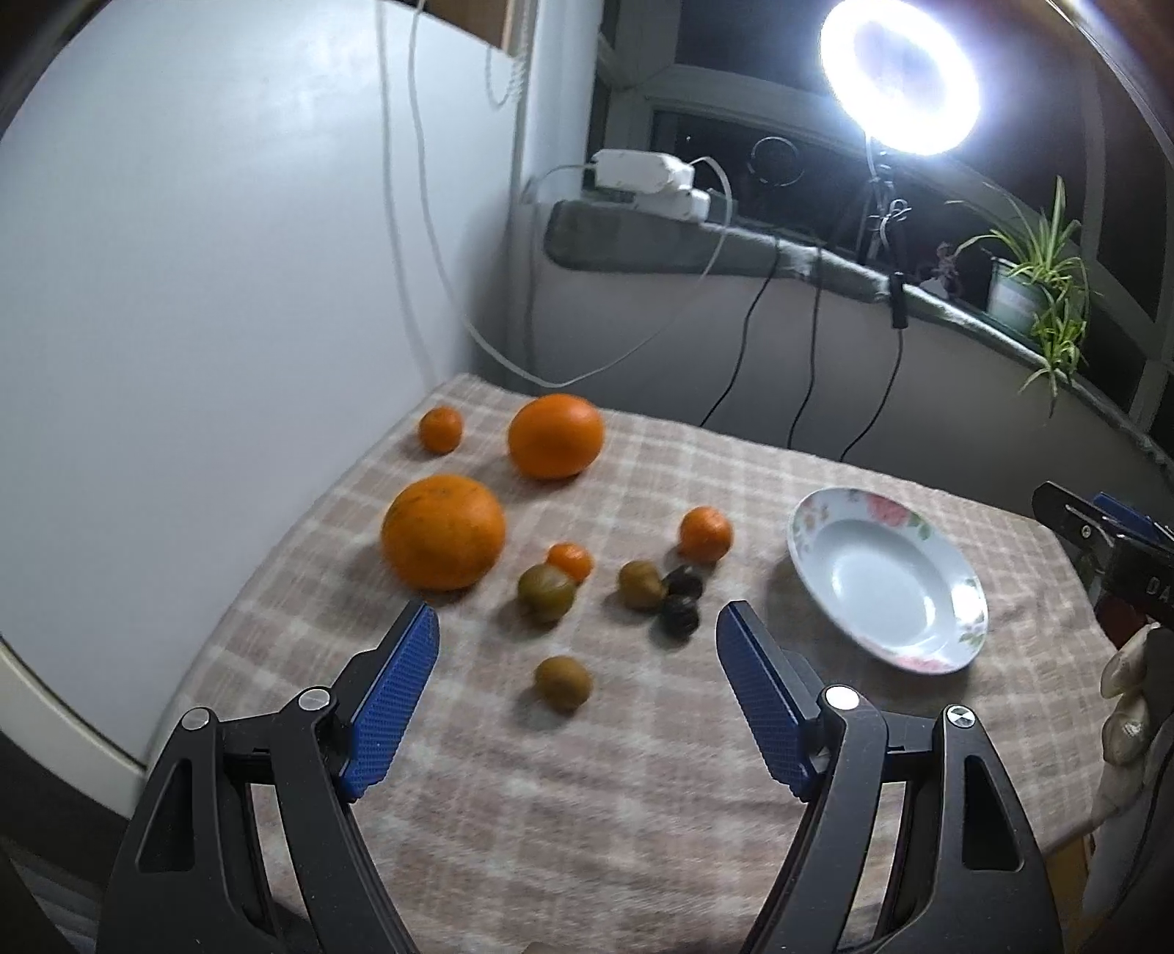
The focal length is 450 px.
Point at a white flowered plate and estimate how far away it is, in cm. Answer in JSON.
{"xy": [890, 581], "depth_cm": 27.8}
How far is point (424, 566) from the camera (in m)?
0.229
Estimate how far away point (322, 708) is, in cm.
6.6
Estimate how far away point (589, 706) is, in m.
0.204
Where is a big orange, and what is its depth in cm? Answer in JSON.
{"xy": [442, 534], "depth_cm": 22.9}
